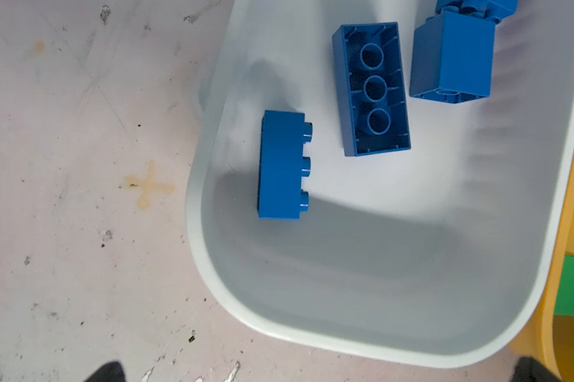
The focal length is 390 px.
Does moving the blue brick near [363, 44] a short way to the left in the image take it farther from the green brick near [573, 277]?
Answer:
yes
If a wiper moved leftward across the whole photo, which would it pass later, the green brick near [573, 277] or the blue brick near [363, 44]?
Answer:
the blue brick
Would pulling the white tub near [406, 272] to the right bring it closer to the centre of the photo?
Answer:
no
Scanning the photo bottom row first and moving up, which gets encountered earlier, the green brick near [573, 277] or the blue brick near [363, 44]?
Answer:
the green brick
